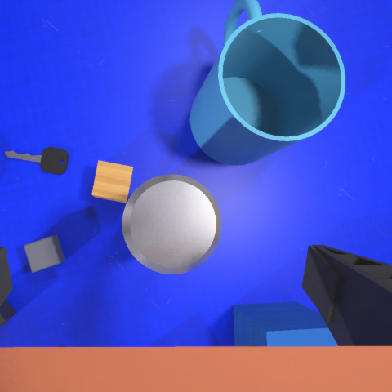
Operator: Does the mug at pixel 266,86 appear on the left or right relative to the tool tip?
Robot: right
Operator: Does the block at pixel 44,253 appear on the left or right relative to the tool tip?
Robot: left
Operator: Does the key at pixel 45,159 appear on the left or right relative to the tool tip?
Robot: left
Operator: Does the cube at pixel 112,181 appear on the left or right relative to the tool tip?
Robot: left
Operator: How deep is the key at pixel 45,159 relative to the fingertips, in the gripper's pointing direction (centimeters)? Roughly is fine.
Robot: The key at pixel 45,159 is 18 cm ahead.
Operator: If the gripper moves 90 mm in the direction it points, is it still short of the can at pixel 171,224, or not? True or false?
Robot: false
